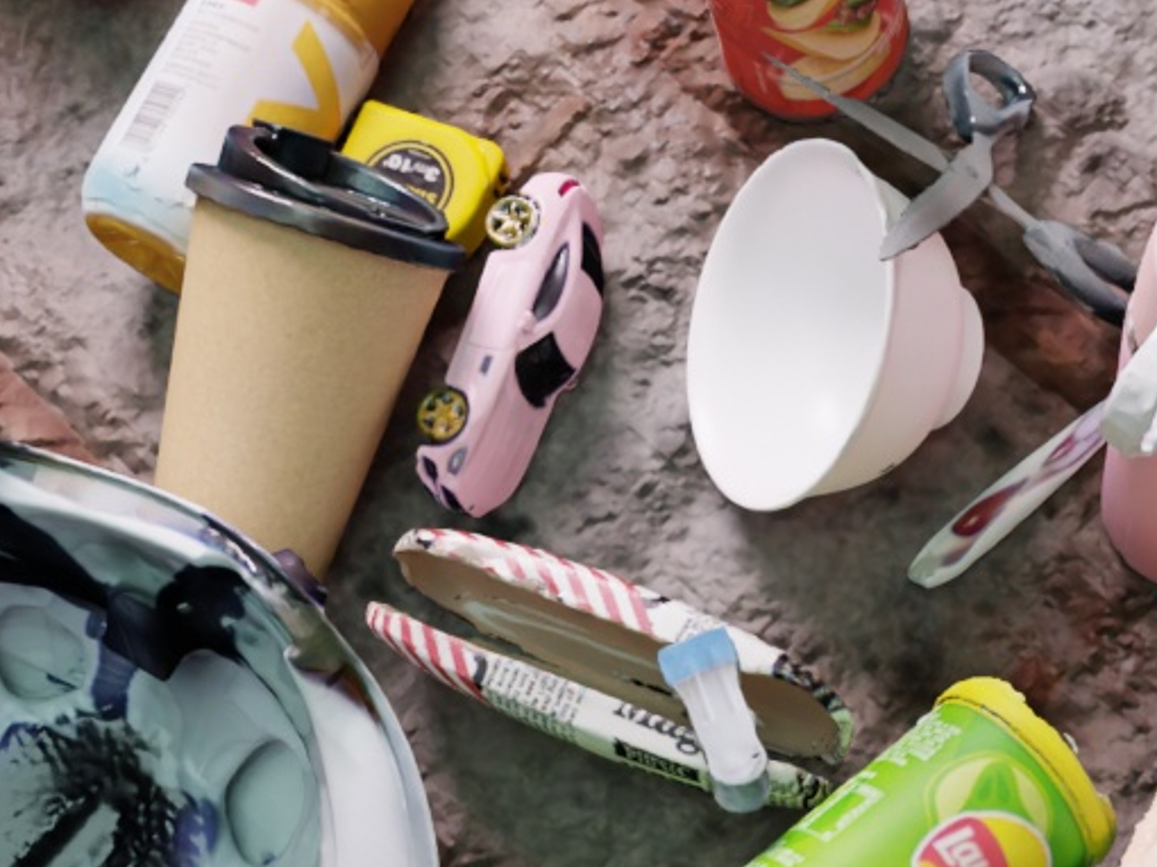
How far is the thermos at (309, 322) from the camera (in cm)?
68.8
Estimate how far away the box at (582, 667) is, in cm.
67.4
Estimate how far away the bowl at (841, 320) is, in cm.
68.2
